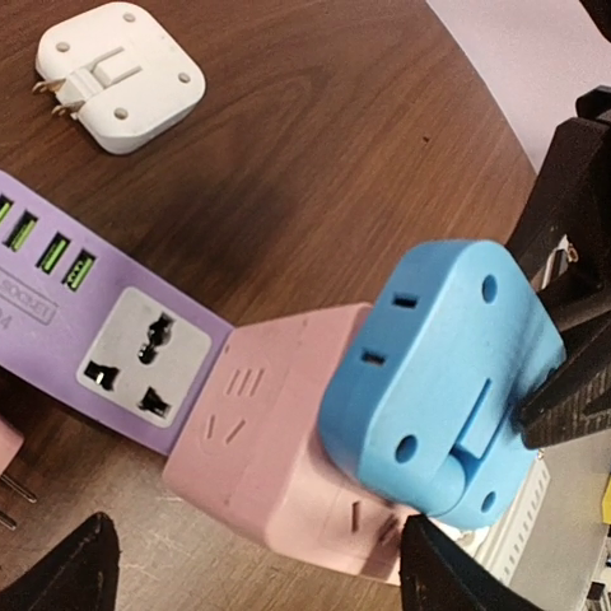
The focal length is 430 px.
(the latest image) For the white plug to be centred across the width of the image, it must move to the right.
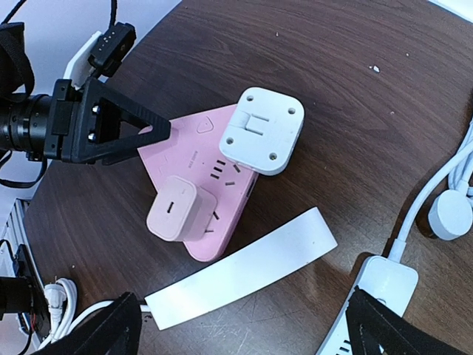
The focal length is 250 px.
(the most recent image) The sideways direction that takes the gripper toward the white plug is right.
